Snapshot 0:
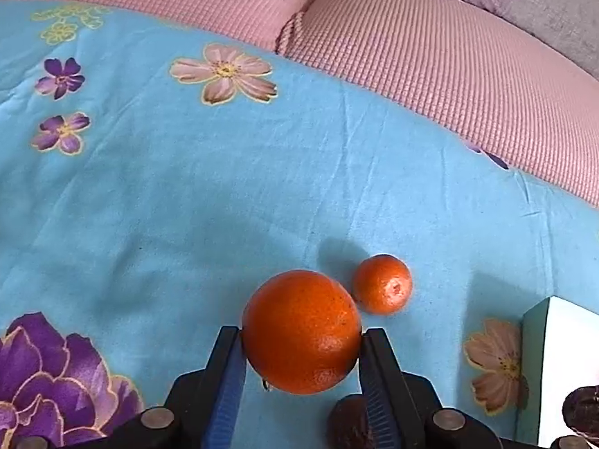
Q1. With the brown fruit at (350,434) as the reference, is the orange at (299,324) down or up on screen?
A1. Up.

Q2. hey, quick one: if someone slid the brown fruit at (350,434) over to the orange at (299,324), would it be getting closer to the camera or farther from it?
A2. Closer.

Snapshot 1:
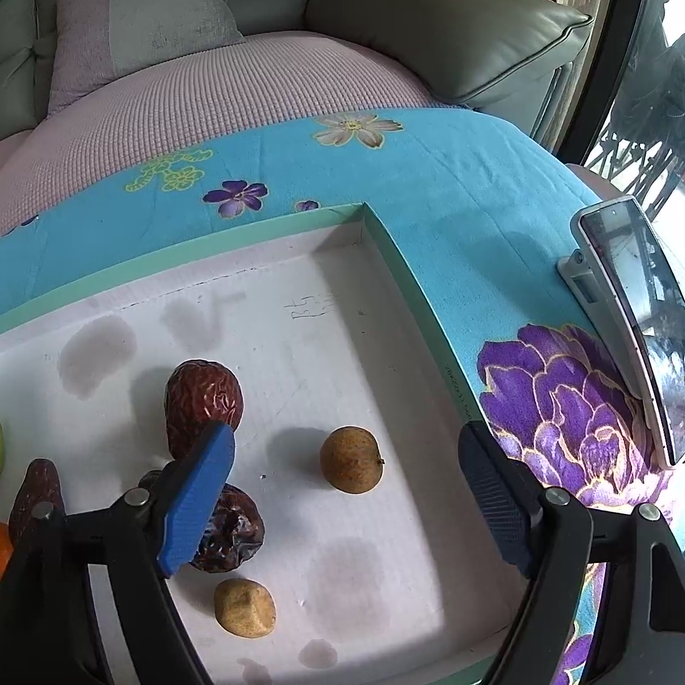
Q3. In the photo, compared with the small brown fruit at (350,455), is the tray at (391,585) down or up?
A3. Down.

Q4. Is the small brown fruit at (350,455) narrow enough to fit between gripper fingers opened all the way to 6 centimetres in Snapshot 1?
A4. Yes.

